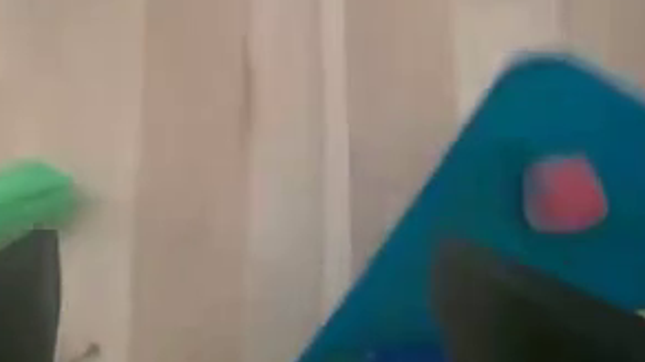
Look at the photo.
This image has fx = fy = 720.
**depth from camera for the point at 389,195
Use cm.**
Somewhere near 32.5 centimetres.

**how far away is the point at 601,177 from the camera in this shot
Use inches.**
Around 12.1 inches.

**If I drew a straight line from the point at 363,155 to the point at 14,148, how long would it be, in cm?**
approx 16.4 centimetres

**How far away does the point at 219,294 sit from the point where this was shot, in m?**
0.313 metres from the camera.

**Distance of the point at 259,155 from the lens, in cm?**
Its depth is about 32.8 centimetres.

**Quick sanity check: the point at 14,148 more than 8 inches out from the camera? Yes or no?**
Yes

